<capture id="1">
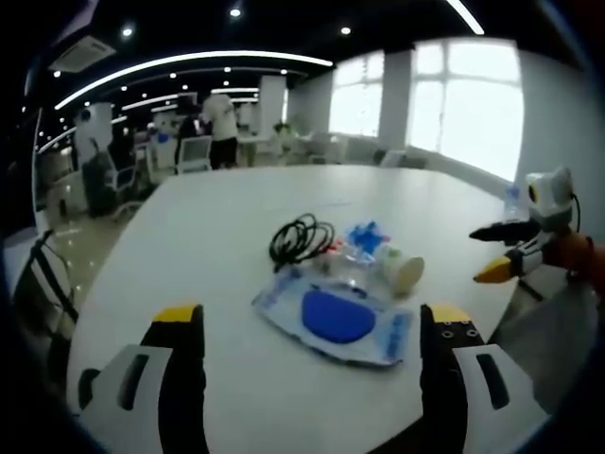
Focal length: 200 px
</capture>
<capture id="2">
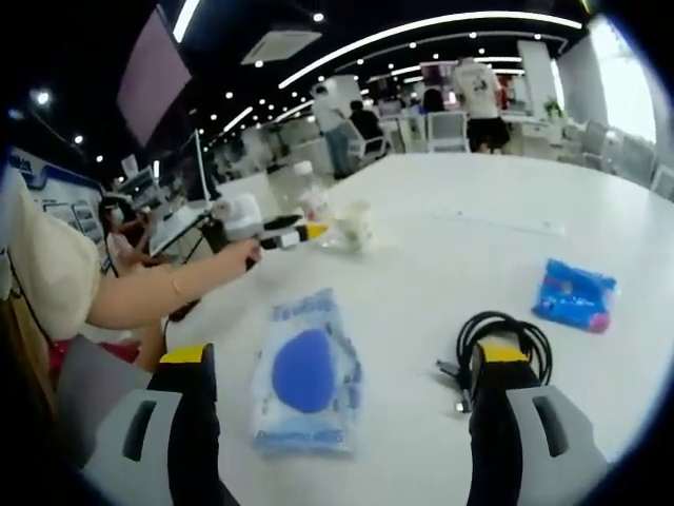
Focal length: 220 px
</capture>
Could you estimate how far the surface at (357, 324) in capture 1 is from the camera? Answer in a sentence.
The camera is separated from the surface at (357, 324) in capture 1 by 23.7 centimeters.
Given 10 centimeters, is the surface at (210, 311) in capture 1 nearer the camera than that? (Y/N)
N
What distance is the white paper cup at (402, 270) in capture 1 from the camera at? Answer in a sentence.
Looking through the camera, the white paper cup at (402, 270) in capture 1 is about 27.8 centimeters away.
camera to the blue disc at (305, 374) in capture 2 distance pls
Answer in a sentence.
The scene depth at the blue disc at (305, 374) in capture 2 is 22.0 centimeters.
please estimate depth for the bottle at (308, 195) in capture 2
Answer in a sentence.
The depth of the bottle at (308, 195) in capture 2 is 40.3 centimeters.
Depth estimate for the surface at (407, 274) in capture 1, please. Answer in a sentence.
The camera sees the surface at (407, 274) in capture 1 at a depth of 28.5 centimeters.
